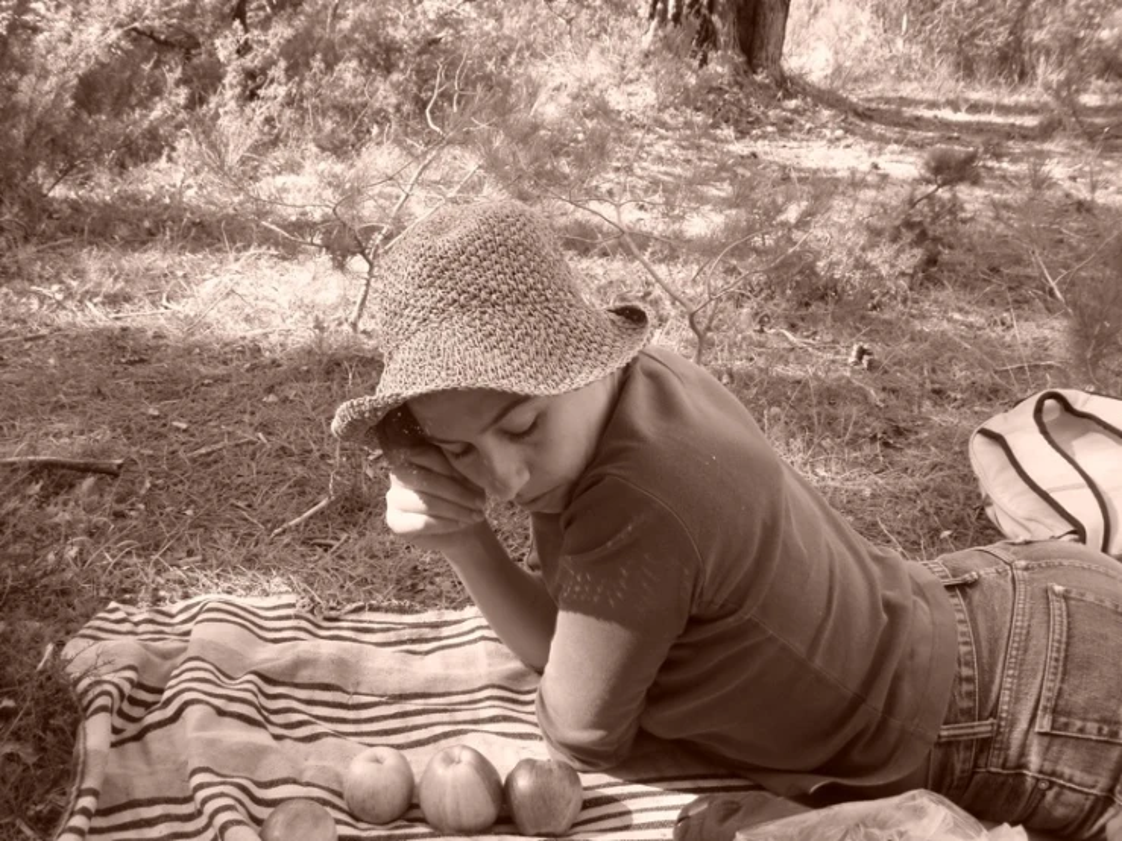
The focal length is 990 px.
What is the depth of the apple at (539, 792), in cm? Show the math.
Edges: (505, 795), (582, 795)
Physical size ≈ 16.8 cm
Size in the image = 582 - 505 = 77 px
Depth = focal length * physical size / size in the image = 990 * 16.8 / 77 = 216.0 cm
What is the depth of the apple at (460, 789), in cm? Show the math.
Edges: (460, 745), (460, 833)
Physical size ≈ 19.1 cm
Size in the image = 833 - 745 = 88 px
Depth = focal length * physical size / size in the image = 990 * 19.1 / 88 = 214.9 cm
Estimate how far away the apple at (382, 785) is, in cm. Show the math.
Edges: (378, 747), (378, 824)
Physical size ≈ 17.1 cm
Size in the image = 824 - 747 = 77 px
Depth = focal length * physical size / size in the image = 990 * 17.1 / 77 = 219.9 cm
